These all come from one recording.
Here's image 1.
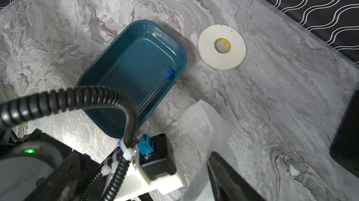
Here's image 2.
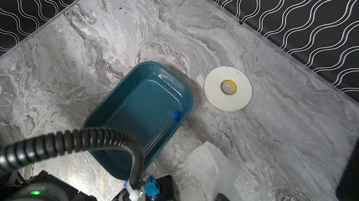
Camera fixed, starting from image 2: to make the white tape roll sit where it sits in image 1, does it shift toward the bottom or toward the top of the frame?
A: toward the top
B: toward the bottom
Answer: A: toward the top
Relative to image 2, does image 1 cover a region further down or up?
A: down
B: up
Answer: A: down
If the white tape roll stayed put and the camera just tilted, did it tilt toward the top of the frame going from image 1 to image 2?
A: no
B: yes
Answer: B: yes
